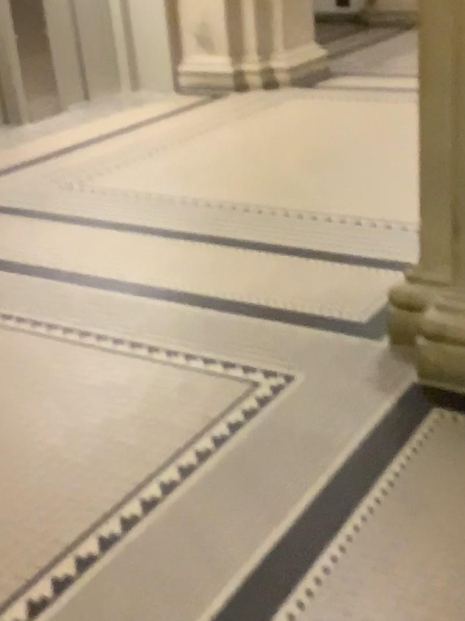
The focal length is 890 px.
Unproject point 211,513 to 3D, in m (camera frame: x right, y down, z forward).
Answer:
(-0.05, 0.50, 2.26)

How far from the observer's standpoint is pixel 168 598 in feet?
6.53

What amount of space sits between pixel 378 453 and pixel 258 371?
2.00ft

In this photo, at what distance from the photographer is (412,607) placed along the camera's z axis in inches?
74.7

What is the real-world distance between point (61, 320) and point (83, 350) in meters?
0.30

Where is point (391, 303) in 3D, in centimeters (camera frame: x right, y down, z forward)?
(52, -2, 292)

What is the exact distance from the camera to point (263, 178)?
4.89 m

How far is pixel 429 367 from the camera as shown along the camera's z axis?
2715 mm

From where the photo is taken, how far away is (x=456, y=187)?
2.59 m

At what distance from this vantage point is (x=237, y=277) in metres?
3.65

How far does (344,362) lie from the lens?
2926 millimetres

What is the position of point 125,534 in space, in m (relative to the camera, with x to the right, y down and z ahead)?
(-0.26, 0.54, 2.22)

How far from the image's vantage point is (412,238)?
12.6 feet

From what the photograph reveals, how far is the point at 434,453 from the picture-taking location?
2411mm
